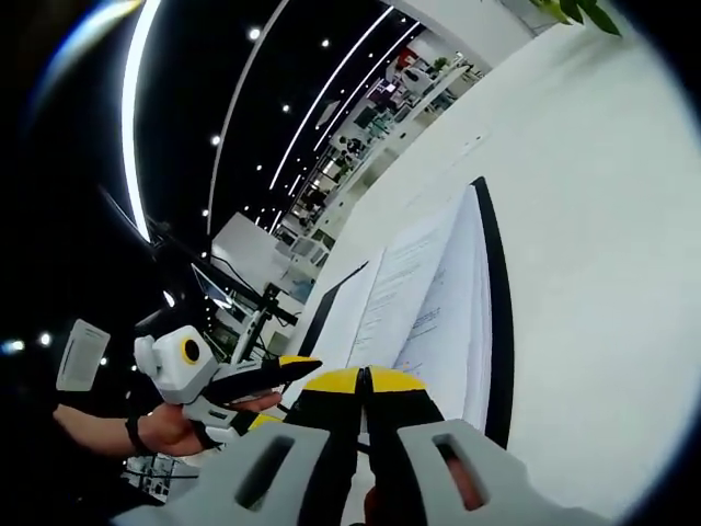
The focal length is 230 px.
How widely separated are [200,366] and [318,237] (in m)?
3.347

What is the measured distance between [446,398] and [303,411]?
10.7 centimetres

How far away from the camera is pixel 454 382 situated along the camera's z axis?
0.435 ft

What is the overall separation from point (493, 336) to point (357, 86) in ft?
23.657

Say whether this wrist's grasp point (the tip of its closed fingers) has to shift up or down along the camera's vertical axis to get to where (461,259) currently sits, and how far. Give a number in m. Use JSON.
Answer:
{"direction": "up", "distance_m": 0.070}

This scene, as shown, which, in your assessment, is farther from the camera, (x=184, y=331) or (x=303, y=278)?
(x=303, y=278)

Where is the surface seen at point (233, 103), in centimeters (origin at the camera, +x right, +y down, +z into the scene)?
(-156.1, -205.2, 202.7)

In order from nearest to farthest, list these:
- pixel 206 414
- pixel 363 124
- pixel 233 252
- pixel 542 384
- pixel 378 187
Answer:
pixel 542 384, pixel 206 414, pixel 378 187, pixel 233 252, pixel 363 124

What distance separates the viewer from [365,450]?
0.162m

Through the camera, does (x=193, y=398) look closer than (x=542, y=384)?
No

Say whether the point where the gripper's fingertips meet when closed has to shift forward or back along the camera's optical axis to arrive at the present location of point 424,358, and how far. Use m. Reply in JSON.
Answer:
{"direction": "forward", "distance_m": 0.047}

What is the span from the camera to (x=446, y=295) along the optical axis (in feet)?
0.648

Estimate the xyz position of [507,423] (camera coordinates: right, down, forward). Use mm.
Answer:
(83, 87, 88)

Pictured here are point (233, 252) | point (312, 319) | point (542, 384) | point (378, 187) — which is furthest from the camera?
point (233, 252)

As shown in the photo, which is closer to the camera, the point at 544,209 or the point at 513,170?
the point at 544,209

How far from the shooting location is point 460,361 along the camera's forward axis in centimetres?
14.0

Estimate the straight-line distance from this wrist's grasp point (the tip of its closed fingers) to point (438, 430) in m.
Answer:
0.075

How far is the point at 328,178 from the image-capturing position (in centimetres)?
540.5

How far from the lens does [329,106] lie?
5254 millimetres

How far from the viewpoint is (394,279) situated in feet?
0.989

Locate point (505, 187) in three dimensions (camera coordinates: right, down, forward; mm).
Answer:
(163, -89, 210)

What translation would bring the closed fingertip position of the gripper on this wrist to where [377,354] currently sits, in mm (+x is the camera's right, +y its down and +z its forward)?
(15, 30, 108)

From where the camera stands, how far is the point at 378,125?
4.884 m

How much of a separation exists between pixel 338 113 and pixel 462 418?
6.926 m

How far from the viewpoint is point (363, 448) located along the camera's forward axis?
16.6 cm

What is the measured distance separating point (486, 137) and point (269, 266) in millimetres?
4506

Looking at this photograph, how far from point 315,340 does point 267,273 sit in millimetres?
4203
